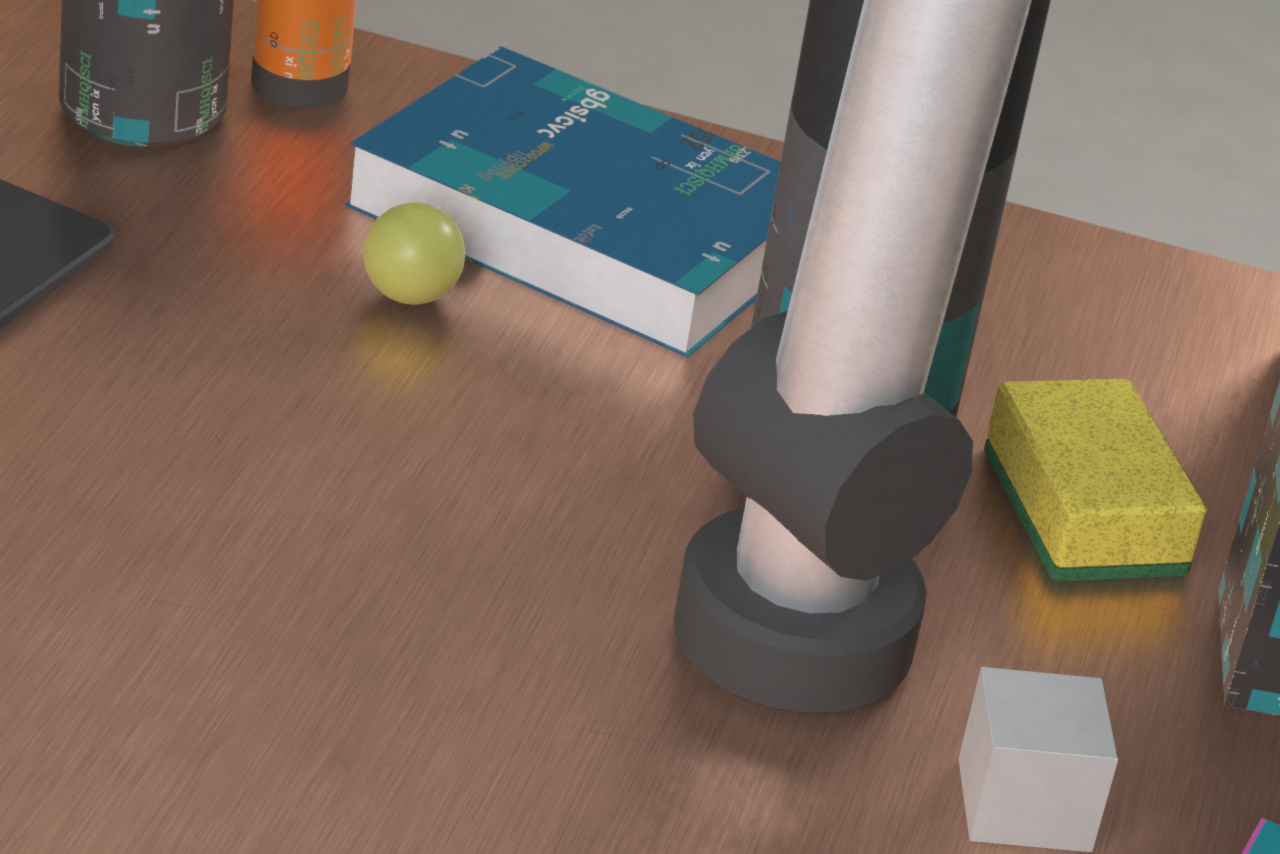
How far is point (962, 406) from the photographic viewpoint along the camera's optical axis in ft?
4.495

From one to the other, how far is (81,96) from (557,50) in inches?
56.73

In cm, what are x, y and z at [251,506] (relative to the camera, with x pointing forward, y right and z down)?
(124.9, -14.9, 3.0)

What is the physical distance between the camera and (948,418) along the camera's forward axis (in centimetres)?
114.1

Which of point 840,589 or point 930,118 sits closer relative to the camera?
point 930,118

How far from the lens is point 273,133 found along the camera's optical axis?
1.480 meters

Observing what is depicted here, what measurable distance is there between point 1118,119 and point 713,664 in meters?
1.786

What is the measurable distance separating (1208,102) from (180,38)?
66.23 inches

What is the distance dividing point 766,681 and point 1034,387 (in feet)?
0.705

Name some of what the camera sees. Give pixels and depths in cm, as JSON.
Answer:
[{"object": "ball", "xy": [414, 253], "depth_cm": 135.1}, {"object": "block", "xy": [1037, 759], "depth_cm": 112.3}]

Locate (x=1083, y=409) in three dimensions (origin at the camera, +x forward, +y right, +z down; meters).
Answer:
(1.317, 0.179, -0.007)

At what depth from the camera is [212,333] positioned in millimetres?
1342

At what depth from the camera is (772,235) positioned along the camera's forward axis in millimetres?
1266

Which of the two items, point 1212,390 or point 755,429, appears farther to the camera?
point 1212,390

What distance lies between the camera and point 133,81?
56.27 inches

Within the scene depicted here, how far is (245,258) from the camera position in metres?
1.392

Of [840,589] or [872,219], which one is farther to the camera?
[840,589]

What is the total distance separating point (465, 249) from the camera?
141.3cm
